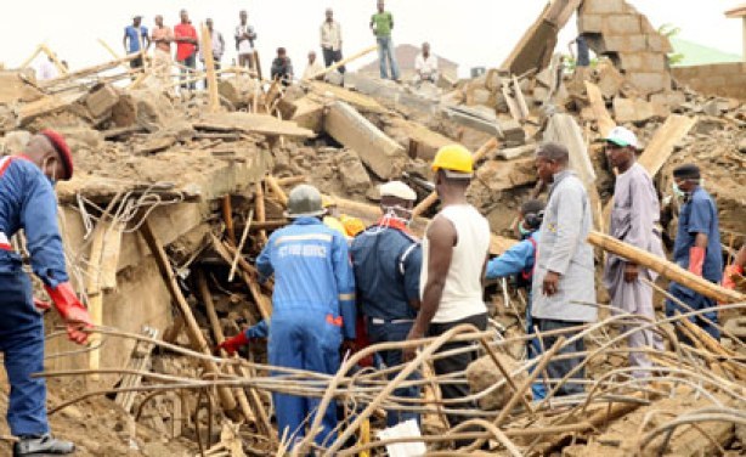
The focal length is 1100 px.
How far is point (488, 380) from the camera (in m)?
4.754
